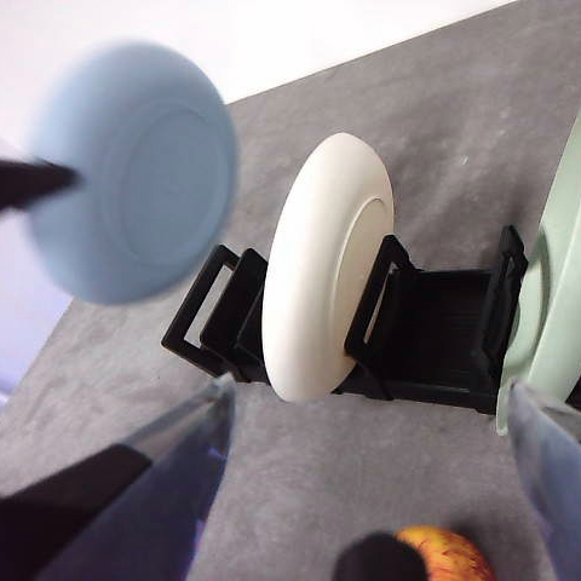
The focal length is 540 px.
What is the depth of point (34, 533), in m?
0.063
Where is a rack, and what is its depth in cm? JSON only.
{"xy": [424, 339], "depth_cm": 45.1}
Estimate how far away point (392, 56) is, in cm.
75.8
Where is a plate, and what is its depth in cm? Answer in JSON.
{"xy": [133, 188], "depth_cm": 31.3}
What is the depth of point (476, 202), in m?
0.514
